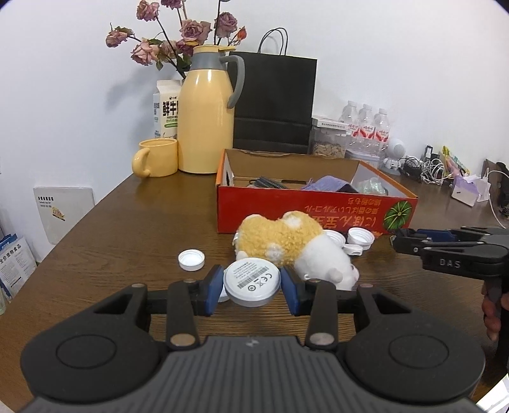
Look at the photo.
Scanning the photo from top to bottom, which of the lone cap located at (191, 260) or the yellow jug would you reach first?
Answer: the yellow jug
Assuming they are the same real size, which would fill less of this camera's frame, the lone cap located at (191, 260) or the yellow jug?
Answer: the yellow jug
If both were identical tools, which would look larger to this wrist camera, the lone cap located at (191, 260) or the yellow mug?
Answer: the lone cap
